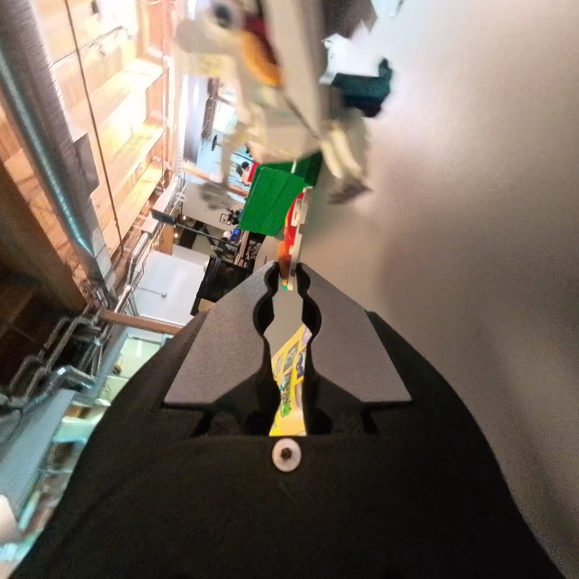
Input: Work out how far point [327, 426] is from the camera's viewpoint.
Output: 7.4 inches or so.
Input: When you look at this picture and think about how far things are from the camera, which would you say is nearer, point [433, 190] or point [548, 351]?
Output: Point [548, 351] is the nearer one.
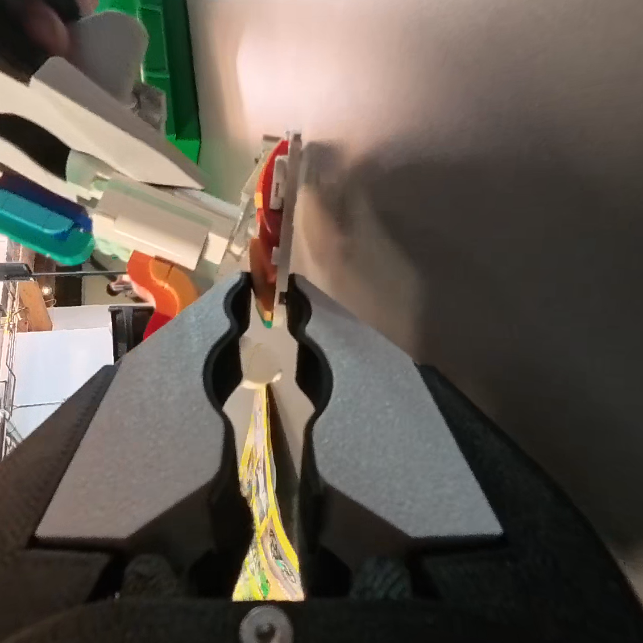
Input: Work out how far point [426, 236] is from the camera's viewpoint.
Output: 4.6 inches or so.
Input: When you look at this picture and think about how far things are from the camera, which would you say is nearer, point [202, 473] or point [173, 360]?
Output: Point [202, 473] is the nearer one.
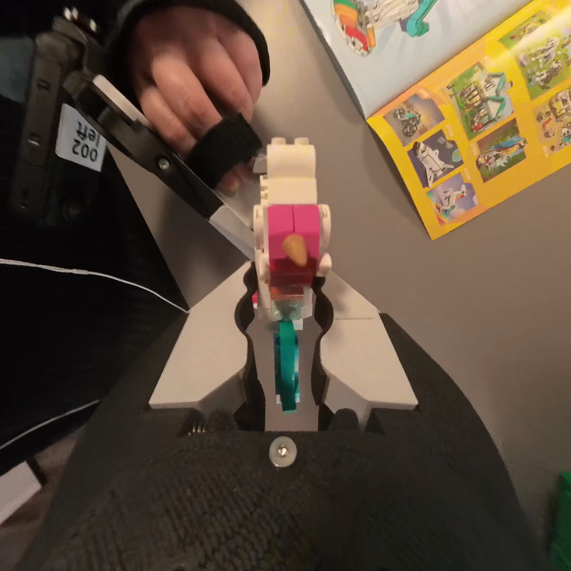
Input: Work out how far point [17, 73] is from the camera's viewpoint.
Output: 5.5 inches or so.
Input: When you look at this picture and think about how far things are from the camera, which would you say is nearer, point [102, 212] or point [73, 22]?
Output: Point [73, 22] is the nearer one.
